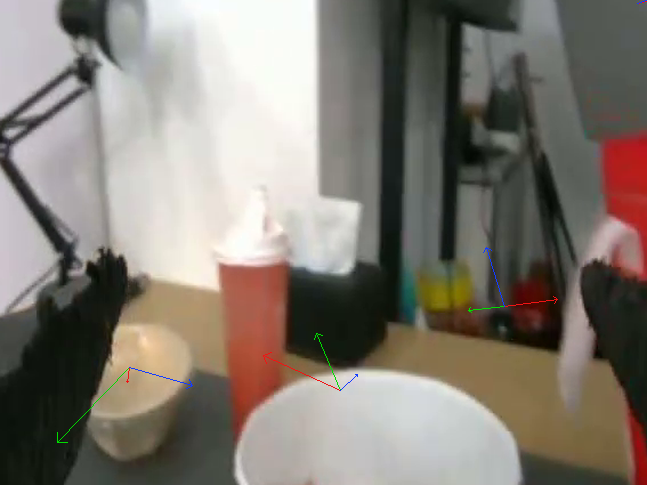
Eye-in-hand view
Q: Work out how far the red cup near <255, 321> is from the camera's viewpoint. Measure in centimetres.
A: 59.3 centimetres
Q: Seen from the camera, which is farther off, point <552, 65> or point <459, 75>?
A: point <552, 65>
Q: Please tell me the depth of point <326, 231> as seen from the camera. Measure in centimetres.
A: 89.2 centimetres
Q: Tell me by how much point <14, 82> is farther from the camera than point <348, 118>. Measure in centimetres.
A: 17.1 centimetres
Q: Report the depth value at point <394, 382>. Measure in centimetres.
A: 56.1 centimetres
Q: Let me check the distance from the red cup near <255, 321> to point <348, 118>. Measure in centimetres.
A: 56.6 centimetres
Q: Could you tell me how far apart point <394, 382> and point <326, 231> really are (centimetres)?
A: 35.8 centimetres
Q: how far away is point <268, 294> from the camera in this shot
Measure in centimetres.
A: 59.3 centimetres
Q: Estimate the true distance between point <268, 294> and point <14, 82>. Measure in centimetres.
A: 98.5 centimetres
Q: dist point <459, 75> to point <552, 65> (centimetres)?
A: 153.8 centimetres
